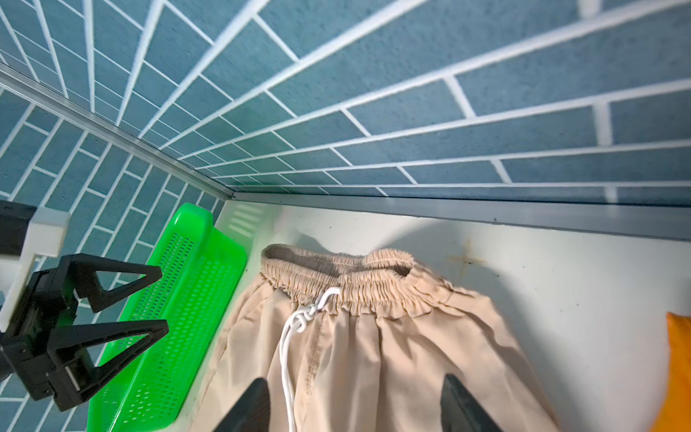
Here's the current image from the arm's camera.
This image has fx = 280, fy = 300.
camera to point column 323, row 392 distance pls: 193mm
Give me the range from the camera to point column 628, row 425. 142mm
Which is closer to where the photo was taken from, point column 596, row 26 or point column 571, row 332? point column 596, row 26
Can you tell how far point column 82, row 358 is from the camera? 205mm
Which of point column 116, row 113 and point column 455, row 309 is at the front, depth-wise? point column 455, row 309
